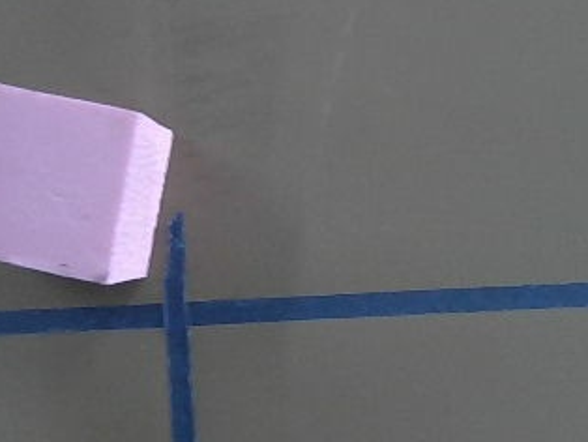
Question: please estimate depth for the spot at pixel (566, 394)
a: 0.348 m b: 0.686 m
Answer: a: 0.348 m

Question: I'm checking: the spot at pixel (364, 85) further than 0.16 m from the camera?
a: No b: Yes
Answer: b: Yes

Question: Depth estimate for the spot at pixel (521, 2), please.
a: 1.482 m b: 0.351 m c: 0.567 m d: 0.917 m
Answer: b: 0.351 m

